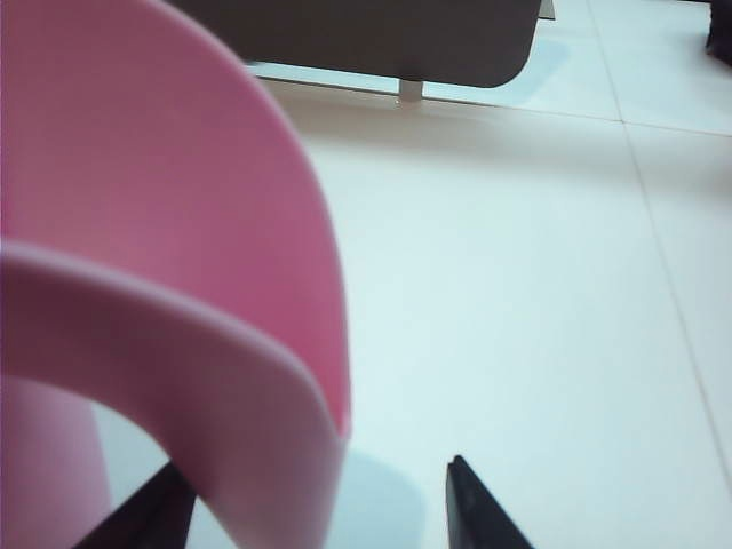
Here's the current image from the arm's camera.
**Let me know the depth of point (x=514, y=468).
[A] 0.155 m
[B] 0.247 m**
[B] 0.247 m

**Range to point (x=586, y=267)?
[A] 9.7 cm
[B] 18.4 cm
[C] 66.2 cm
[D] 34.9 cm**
[D] 34.9 cm

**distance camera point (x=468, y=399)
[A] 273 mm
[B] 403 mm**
[A] 273 mm

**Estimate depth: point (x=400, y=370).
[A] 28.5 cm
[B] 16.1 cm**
[A] 28.5 cm

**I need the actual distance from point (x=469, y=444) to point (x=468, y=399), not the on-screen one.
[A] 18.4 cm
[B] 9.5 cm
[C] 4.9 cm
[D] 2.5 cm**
[D] 2.5 cm

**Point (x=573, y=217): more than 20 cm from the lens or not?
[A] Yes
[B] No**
[A] Yes

